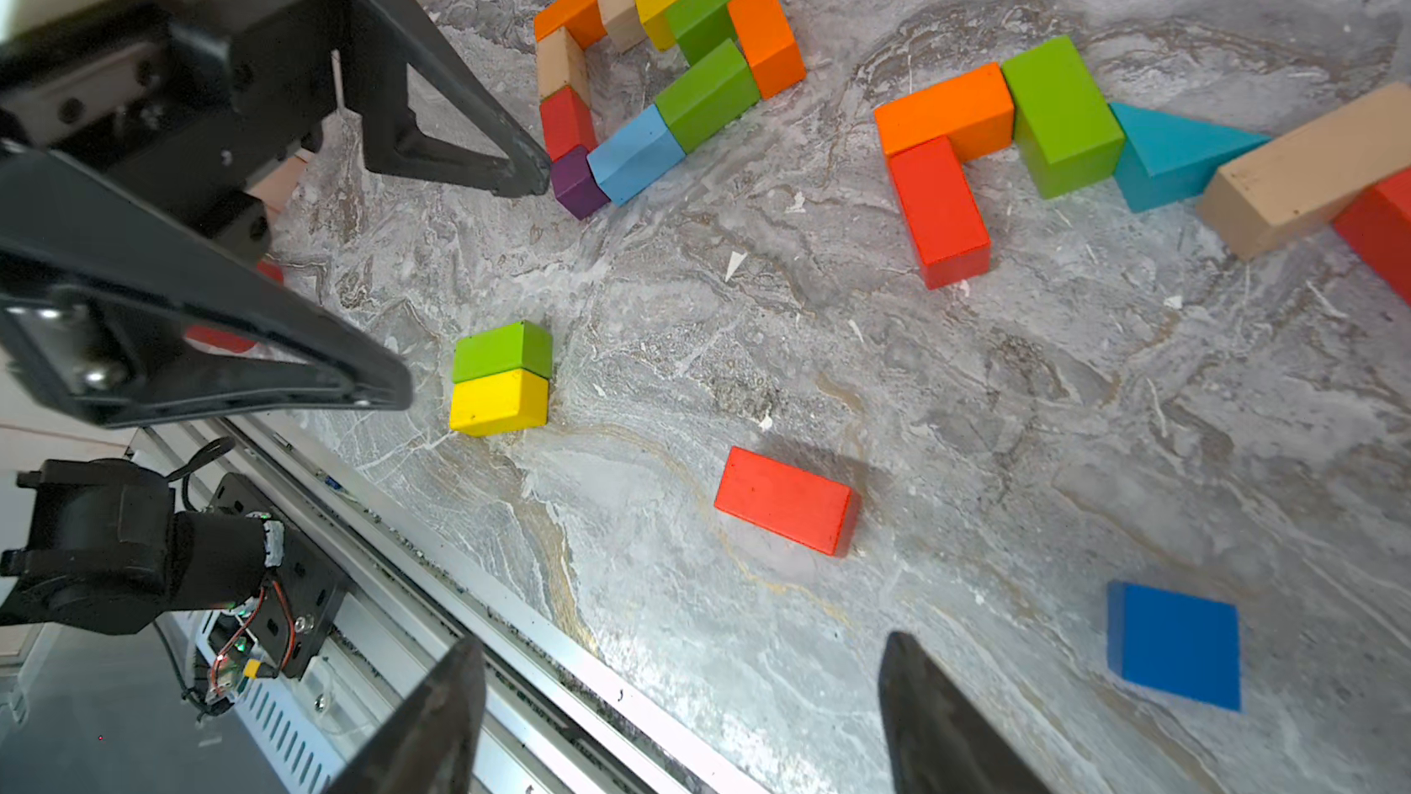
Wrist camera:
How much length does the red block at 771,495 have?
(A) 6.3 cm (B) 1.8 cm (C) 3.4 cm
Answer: (A) 6.3 cm
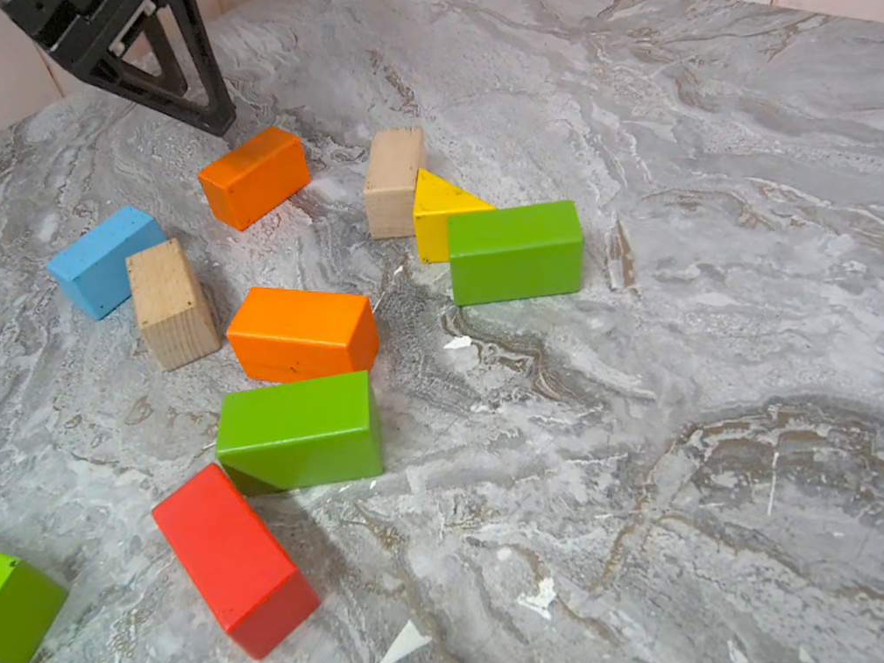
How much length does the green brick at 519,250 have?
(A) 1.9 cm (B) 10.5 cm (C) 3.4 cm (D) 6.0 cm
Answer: (D) 6.0 cm
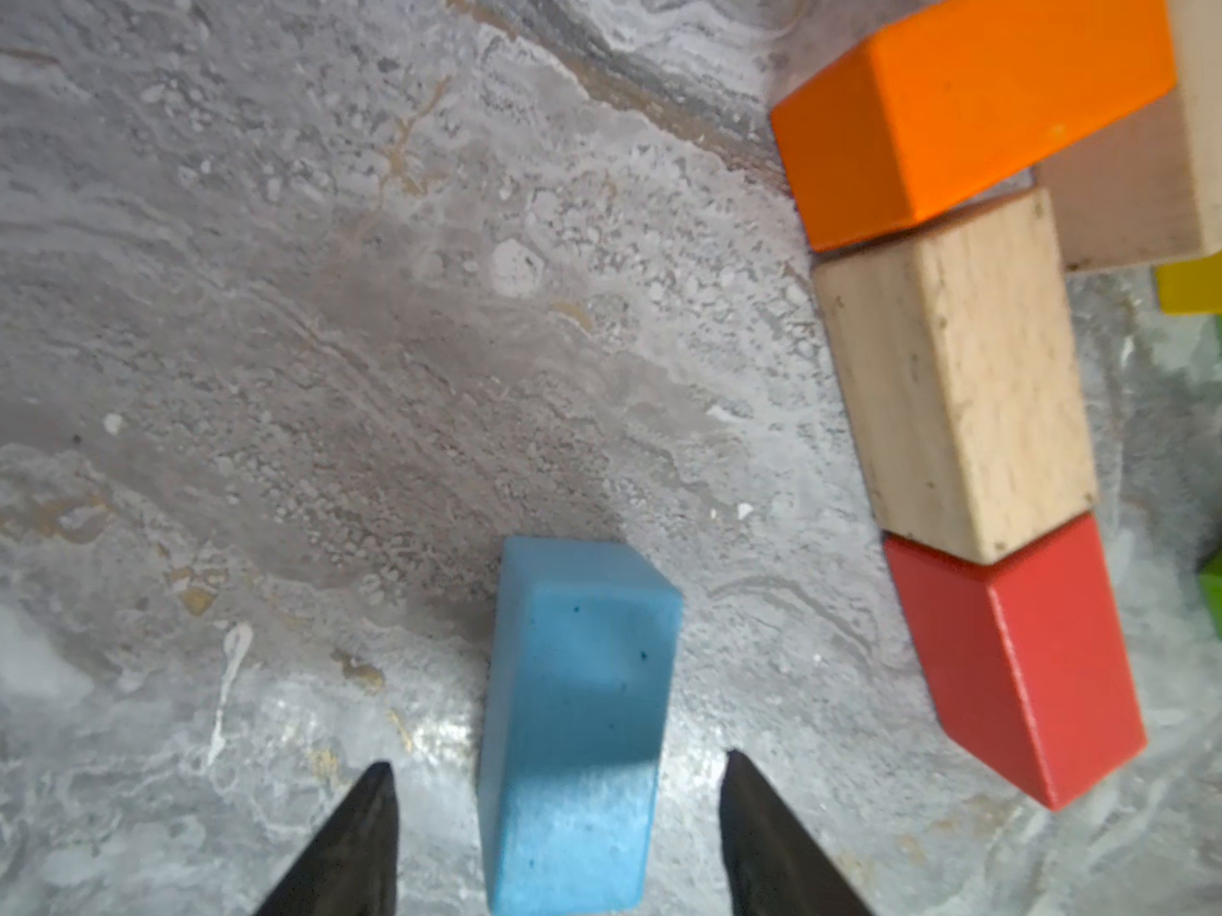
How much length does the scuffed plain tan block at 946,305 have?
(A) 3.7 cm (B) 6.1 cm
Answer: (B) 6.1 cm
